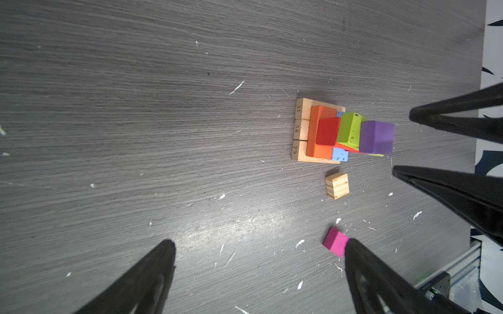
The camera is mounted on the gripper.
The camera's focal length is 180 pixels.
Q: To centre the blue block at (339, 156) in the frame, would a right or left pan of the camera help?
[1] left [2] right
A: [2]
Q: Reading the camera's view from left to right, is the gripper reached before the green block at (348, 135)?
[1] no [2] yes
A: [2]
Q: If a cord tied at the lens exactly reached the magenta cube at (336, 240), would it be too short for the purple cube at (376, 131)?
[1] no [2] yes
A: [1]
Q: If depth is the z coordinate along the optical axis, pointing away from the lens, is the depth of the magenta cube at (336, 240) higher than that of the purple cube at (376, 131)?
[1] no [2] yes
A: [2]
